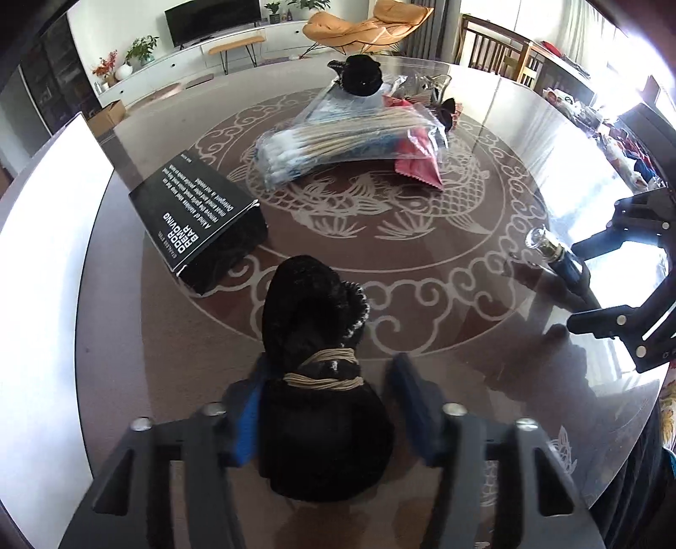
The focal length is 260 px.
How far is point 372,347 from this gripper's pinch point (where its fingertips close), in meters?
0.023

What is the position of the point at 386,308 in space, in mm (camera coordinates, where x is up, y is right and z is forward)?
(-8, 30, 143)

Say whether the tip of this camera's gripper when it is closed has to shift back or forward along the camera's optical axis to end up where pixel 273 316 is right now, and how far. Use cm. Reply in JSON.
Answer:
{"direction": "back", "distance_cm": 2.6}

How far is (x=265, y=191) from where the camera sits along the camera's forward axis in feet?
0.597

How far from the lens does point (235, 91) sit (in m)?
0.285

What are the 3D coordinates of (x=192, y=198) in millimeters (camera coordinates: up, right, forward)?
(57, -84, 134)

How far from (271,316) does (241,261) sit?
2.65 inches

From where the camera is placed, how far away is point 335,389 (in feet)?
0.305

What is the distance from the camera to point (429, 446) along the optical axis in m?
0.066

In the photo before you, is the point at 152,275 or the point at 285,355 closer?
the point at 285,355

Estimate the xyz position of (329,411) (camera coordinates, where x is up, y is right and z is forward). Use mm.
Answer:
(-42, -1, 88)

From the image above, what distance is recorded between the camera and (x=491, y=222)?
17.1 centimetres

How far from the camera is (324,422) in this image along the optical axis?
86mm

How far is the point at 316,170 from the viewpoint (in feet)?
0.621

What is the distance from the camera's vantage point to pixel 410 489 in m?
0.102

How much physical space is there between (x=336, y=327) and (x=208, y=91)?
45.0 centimetres

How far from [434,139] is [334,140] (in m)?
0.077

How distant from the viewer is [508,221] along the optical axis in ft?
0.564

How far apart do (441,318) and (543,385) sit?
88 mm

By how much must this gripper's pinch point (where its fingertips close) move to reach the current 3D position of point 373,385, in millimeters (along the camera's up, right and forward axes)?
(-11, 21, -5)

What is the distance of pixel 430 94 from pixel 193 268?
0.272 m

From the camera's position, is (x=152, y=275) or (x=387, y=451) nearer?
(x=387, y=451)

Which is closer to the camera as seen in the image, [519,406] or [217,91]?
[519,406]

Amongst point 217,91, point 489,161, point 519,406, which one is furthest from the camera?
point 217,91

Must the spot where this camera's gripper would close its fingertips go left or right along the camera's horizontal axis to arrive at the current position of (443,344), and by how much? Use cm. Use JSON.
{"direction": "right", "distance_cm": 6.1}

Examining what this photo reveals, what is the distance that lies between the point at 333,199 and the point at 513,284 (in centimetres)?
14.1

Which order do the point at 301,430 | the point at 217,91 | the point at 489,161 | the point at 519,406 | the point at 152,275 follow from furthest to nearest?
the point at 217,91
the point at 489,161
the point at 152,275
the point at 519,406
the point at 301,430
